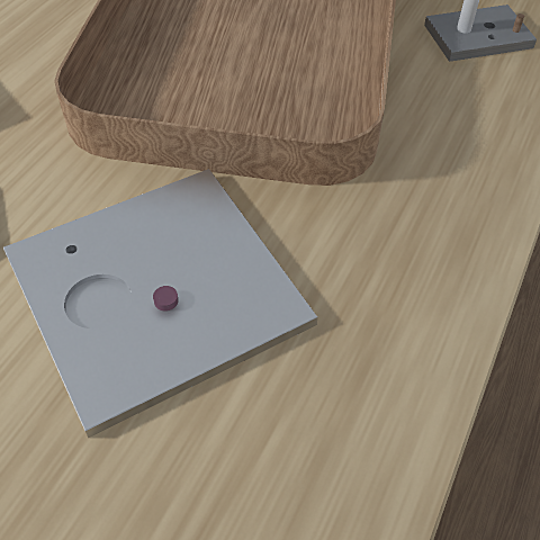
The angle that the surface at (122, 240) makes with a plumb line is 90 degrees.
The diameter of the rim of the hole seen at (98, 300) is 4.2 cm.
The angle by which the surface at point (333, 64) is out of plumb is 90 degrees.
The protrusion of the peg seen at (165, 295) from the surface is 0.6 cm.
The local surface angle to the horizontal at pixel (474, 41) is 0 degrees.
